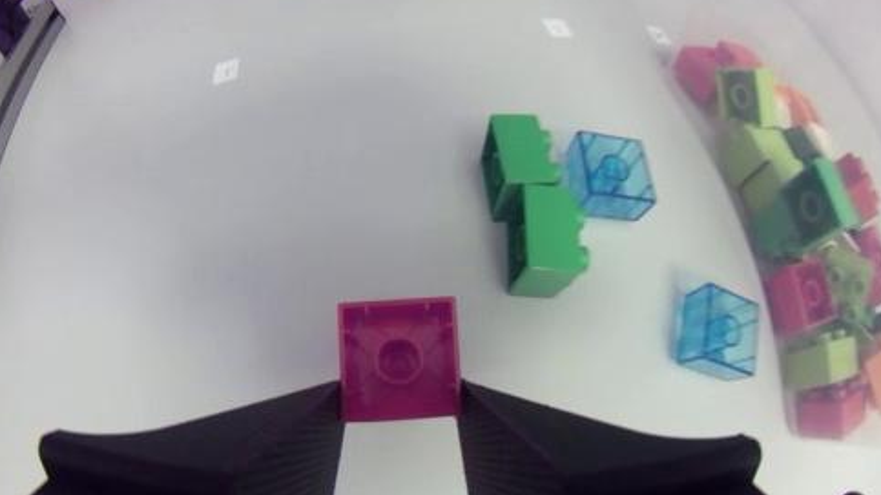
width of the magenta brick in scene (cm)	3
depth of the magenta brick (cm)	11
